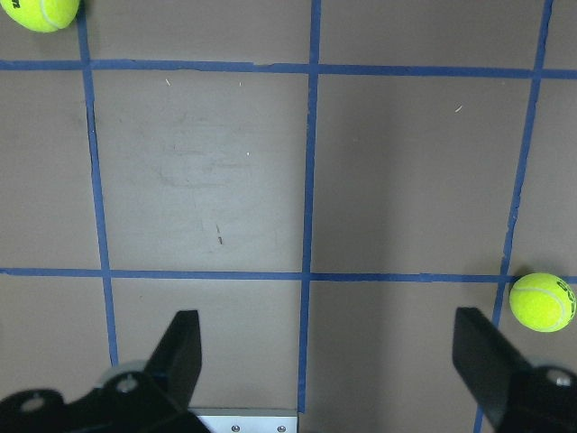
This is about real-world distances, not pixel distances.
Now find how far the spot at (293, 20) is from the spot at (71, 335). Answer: 18.0 inches
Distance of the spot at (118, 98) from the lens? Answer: 17.8 inches
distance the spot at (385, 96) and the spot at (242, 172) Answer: 7.0 inches
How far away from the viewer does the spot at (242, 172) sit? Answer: 18.7 inches
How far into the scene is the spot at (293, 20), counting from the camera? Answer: 17.1 inches
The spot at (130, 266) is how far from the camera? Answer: 19.8 inches
